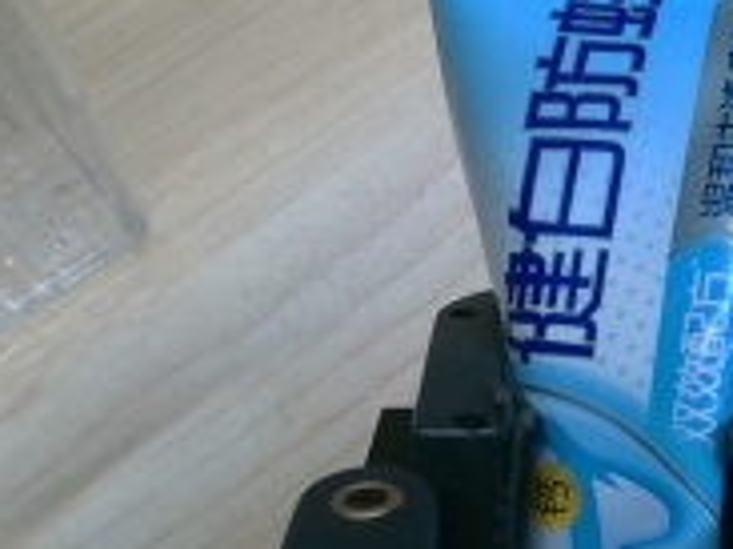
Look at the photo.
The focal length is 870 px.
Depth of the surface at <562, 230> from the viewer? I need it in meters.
0.08 m
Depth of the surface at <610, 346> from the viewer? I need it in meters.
0.08 m
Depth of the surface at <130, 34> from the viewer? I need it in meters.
0.23 m
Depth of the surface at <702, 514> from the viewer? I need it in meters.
0.08 m
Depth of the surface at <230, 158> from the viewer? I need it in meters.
0.22 m
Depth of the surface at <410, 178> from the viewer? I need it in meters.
0.21 m
